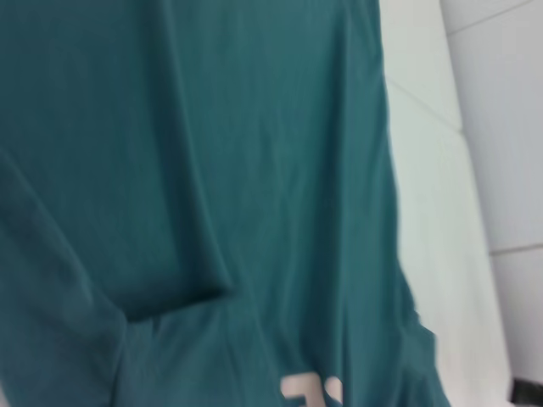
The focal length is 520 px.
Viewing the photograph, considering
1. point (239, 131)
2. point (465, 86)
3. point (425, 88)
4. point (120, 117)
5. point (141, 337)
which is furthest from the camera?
point (465, 86)

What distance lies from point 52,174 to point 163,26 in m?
0.121

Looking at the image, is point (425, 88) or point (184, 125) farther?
point (425, 88)

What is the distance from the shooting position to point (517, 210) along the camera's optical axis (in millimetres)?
810

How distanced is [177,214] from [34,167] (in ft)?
0.260

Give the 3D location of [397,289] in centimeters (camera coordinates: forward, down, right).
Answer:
(46.7, 7.4, 11.8)

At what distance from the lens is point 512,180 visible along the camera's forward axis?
2.682ft

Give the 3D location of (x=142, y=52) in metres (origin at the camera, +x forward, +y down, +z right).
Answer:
(0.285, -0.085, -0.067)

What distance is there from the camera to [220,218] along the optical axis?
310 millimetres

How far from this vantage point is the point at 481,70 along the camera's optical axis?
2.821 ft

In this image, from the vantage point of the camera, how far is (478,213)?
2.653ft

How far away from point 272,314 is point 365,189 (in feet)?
0.621

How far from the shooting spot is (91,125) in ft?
0.820

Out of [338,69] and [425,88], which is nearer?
[338,69]

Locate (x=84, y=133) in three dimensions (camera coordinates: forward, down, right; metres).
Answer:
(0.246, -0.035, -0.086)

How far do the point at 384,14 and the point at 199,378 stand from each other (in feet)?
1.777

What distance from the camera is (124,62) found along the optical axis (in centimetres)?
27.4

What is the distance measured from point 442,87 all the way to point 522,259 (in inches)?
11.43

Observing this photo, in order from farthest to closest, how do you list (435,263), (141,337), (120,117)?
1. (435,263)
2. (120,117)
3. (141,337)

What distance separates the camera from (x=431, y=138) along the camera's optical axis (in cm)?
69.7

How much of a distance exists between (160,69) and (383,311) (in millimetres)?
282

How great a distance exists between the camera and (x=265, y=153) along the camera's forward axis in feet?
1.203

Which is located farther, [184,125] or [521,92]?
[521,92]
